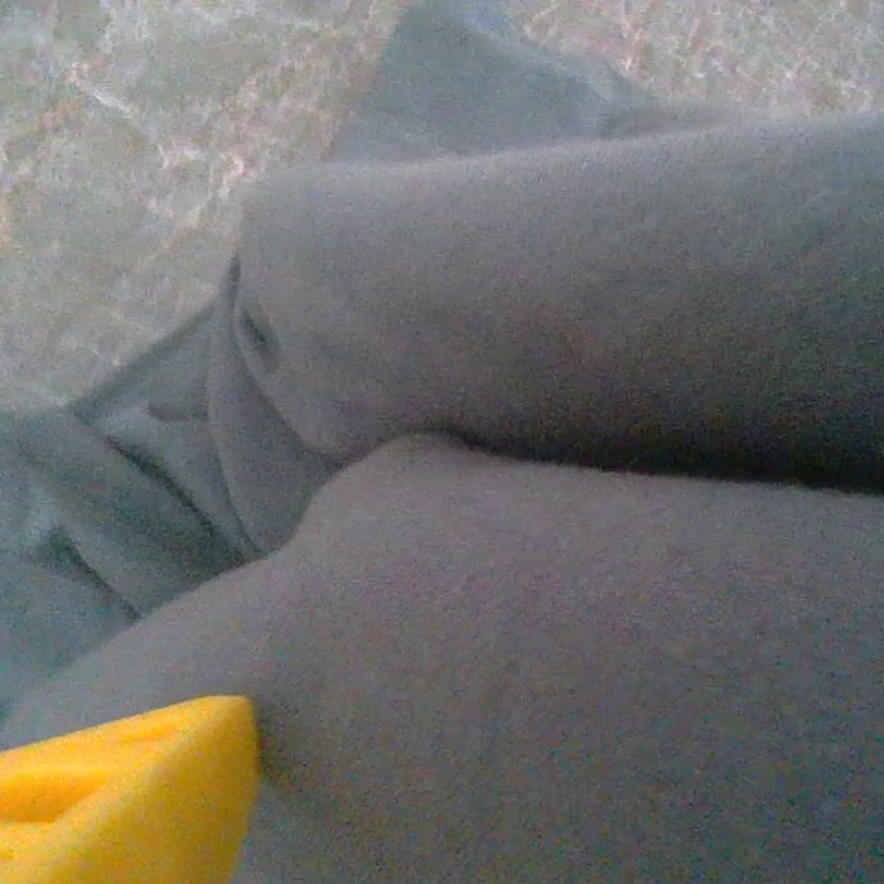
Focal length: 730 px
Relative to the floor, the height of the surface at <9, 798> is 17.9cm.
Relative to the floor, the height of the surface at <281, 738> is 16.1cm.
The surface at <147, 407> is 0.0cm above the floor.
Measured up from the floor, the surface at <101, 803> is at 18.9cm.
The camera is 26.6cm above the floor.
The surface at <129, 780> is 18.5cm above the floor.
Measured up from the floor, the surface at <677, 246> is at 19.4cm.
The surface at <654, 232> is 19.2cm above the floor.
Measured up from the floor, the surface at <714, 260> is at 19.8cm.
